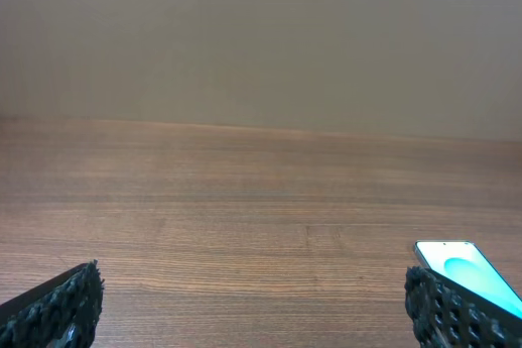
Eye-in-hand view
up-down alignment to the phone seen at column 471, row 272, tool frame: down by 17 centimetres
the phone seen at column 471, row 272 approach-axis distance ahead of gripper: 18 centimetres
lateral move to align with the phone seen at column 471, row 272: right by 22 centimetres
